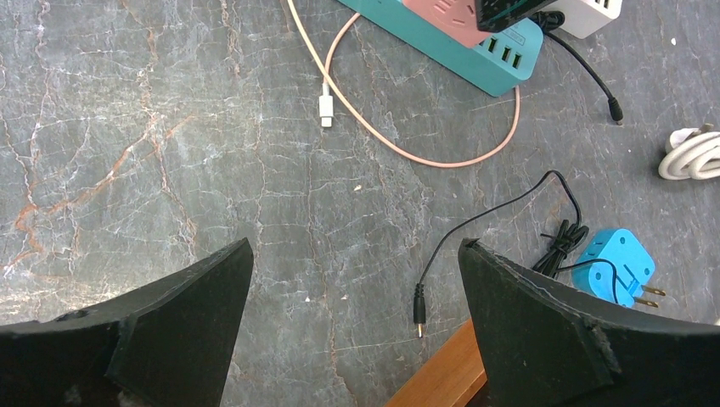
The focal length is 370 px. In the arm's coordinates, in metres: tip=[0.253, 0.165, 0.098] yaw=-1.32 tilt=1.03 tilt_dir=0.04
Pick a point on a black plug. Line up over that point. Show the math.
Black plug: at (419, 301)
Where the gripper would land: (309, 245)
Offset right in the image ≈ 0.075 m
Offset up in the image ≈ -0.039 m
Image right, in the arm's axes = (cos(yaw), sin(yaw)) = (cos(-1.32), sin(-1.32)) = (0.248, -0.969)
Image up, in the arm's axes = (-sin(yaw), cos(yaw)) = (0.969, 0.248)
Move = offset right × image right + offset up × image up = 0.075 × (0.248, -0.969) + (-0.039) × (0.969, 0.248) = (-0.019, -0.082) m
Goal = tip + move = (0.253, 0.165) + (-0.019, -0.082) = (0.234, 0.083) m
Distance to move = √((-0.019)² + (-0.082)²) = 0.084 m
Lined up to begin with (within 0.02 m)? 0.084 ≥ 0.02, so no
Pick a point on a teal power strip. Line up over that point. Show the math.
Teal power strip: at (496, 64)
Where the gripper would land: (309, 245)
Offset right in the image ≈ 0.122 m
Offset up in the image ≈ 0.125 m
Image right, in the arm's axes = (cos(yaw), sin(yaw)) = (cos(-1.32), sin(-1.32)) = (0.248, -0.969)
Image up, in the arm's axes = (-sin(yaw), cos(yaw)) = (0.969, 0.248)
Move = offset right × image right + offset up × image up = 0.122 × (0.248, -0.969) + 0.125 × (0.969, 0.248) = (0.151, -0.087) m
Goal = tip + move = (0.253, 0.165) + (0.151, -0.087) = (0.404, 0.078) m
Distance to move = √(0.151² + (-0.087)²) = 0.174 m
Lined up to begin with (within 0.02 m)? 0.174 ≥ 0.02, so no
